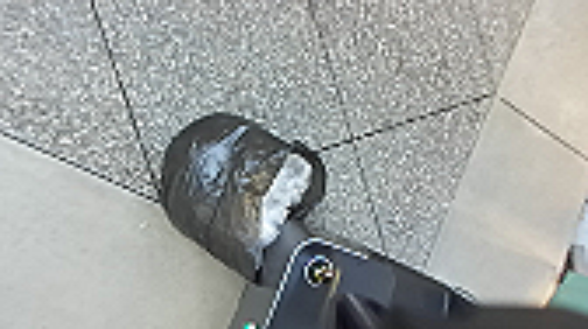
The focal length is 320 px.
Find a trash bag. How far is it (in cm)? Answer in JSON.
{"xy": [243, 180], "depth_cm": 64.8}
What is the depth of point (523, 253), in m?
1.139
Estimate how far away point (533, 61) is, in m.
1.181
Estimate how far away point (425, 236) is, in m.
1.012
